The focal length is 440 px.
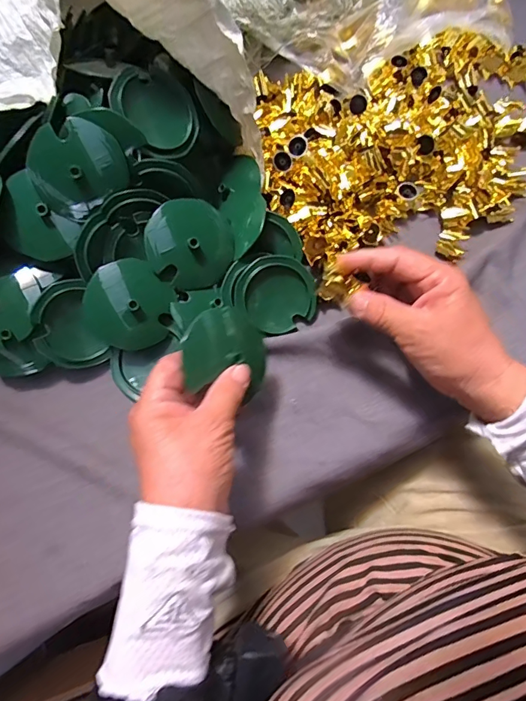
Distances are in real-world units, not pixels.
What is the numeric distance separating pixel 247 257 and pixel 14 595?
34.1cm

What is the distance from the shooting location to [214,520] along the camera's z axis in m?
0.268

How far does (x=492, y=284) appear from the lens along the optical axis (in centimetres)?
43.3

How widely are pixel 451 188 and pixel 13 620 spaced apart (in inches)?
22.08

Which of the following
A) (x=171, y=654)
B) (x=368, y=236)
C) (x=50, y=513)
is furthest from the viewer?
(x=368, y=236)

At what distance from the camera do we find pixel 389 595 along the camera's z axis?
329 millimetres

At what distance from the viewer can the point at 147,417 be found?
0.282 meters

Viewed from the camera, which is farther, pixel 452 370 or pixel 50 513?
pixel 50 513

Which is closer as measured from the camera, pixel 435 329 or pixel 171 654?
pixel 171 654

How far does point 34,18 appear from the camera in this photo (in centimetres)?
39.1

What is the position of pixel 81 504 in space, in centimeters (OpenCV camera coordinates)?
(-15.0, 12.7, 36.4)

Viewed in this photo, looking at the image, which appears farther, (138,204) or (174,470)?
(138,204)

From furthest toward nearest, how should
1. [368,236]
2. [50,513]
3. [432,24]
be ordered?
[432,24]
[368,236]
[50,513]

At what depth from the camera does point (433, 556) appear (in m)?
0.358

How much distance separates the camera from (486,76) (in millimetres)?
548

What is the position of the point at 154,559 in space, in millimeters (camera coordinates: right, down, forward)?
(-62, 119, 250)

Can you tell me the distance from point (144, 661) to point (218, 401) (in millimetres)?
150

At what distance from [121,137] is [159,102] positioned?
0.051m

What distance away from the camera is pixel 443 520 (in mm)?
423

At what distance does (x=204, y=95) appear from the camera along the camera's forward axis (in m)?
0.405

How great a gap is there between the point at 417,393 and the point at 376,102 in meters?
0.341

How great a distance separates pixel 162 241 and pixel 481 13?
0.462m

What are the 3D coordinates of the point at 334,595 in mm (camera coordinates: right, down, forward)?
(55, 187, 337)
